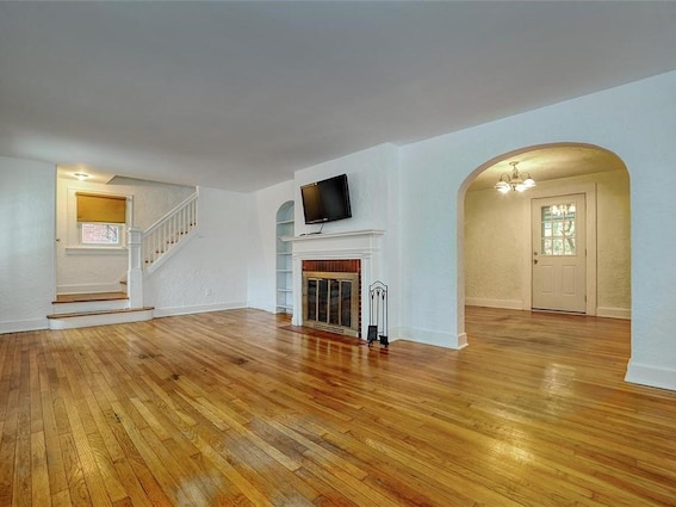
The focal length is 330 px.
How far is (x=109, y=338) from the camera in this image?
464 cm

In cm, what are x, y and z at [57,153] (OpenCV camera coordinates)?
(-391, -140, 474)

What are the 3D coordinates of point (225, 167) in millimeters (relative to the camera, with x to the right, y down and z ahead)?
(-1832, -1406, 5507)

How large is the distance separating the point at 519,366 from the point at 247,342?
10.3 ft

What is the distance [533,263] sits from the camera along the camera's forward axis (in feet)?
21.7

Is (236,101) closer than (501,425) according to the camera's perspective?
No

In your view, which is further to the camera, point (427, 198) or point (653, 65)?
point (427, 198)

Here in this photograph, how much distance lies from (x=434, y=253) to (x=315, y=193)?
200cm

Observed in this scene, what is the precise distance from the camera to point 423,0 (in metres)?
1.88

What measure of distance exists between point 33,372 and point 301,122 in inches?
142

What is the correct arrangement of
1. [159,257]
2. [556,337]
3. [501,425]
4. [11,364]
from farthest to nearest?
[159,257] → [556,337] → [11,364] → [501,425]

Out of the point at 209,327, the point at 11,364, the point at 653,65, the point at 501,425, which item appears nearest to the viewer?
the point at 501,425

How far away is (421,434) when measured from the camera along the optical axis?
2019mm

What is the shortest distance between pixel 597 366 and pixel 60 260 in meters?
8.56

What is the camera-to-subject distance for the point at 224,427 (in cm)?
215

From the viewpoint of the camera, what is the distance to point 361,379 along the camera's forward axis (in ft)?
9.74

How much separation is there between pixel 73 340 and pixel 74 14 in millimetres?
4098

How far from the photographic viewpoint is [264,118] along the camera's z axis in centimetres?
354

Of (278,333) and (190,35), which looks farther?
(278,333)

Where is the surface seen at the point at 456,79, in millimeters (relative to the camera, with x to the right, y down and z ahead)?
(975, -1437, 2746)

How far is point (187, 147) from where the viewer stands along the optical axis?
4.49m

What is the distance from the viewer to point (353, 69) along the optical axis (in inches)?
102

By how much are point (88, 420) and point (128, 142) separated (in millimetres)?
3383
